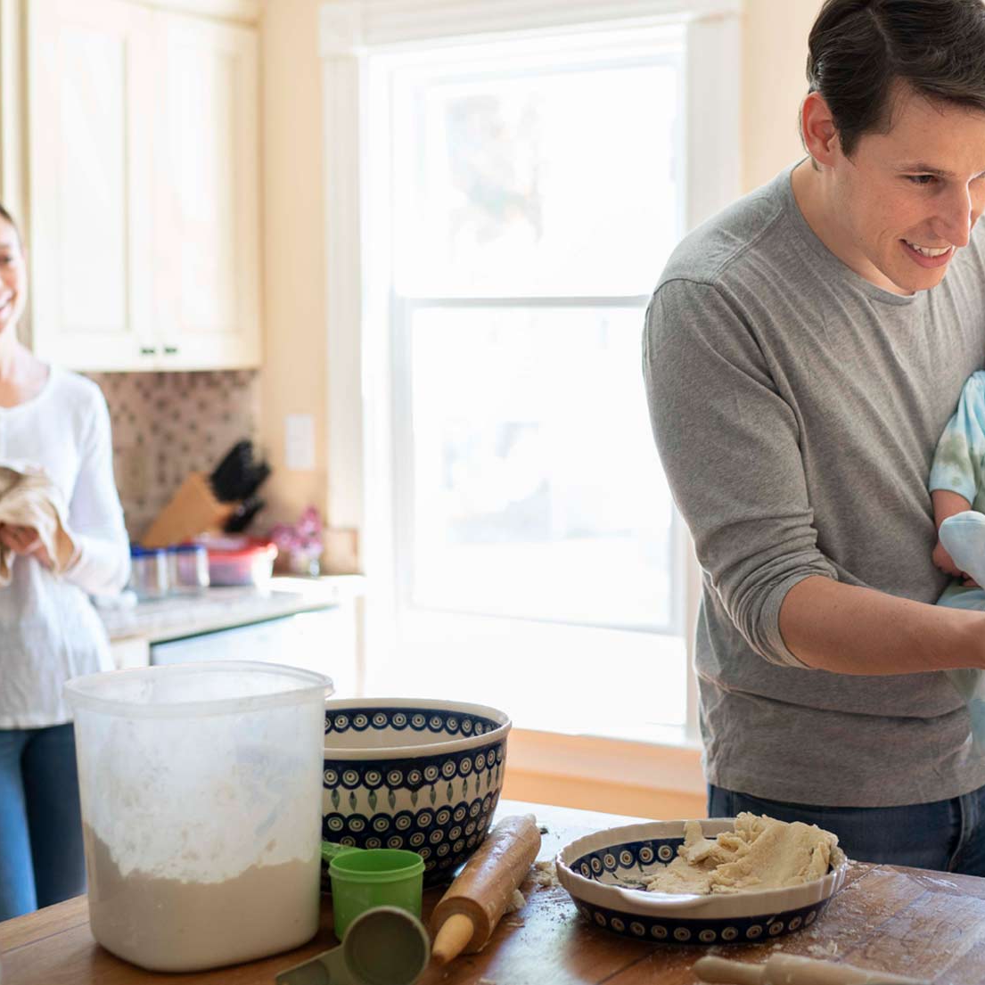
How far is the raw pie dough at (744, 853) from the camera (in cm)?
137.4
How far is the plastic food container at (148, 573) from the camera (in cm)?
358.8
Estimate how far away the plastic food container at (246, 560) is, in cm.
376.4
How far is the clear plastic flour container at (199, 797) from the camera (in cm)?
126.4
